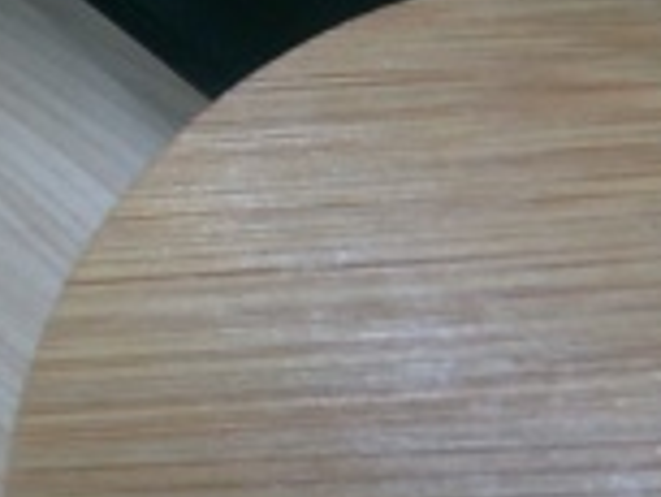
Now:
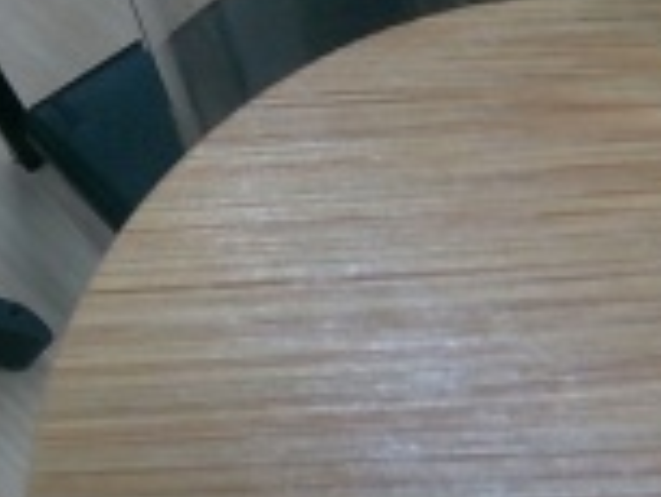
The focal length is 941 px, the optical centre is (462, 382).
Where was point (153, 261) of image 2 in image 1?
moved
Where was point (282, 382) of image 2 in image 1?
moved
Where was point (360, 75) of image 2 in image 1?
moved
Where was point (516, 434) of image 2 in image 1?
moved
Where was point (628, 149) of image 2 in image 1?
moved
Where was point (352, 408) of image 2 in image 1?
moved
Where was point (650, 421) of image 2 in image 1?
moved
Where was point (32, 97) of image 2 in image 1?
out of view
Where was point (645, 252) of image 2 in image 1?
moved
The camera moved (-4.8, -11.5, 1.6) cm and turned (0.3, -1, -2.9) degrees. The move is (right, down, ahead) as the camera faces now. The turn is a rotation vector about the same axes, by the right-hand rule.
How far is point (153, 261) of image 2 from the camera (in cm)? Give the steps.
Match in image 1: it moved, so can't triangulate
Depth by eye ≈ 6.8 cm
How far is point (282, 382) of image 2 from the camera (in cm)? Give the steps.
Match in image 1: it moved, so can't triangulate
Depth by eye ≈ 6.4 cm
